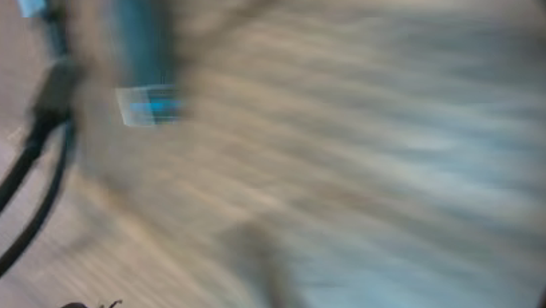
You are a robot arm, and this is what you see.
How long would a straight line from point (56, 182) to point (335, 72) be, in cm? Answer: The Euclidean distance from point (56, 182) to point (335, 72) measures 13.4 centimetres.
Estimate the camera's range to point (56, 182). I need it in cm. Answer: From the viewpoint of this photo, point (56, 182) is 18.9 centimetres away.
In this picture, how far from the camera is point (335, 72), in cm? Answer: The distance between the lens and point (335, 72) is 11.1 centimetres.
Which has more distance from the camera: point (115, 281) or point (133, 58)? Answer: Depth comparison of point (133, 58) and point (115, 281): the farther is point (115, 281).
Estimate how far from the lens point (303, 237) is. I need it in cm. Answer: Seen from the camera, point (303, 237) lies at a depth of 12.4 centimetres.
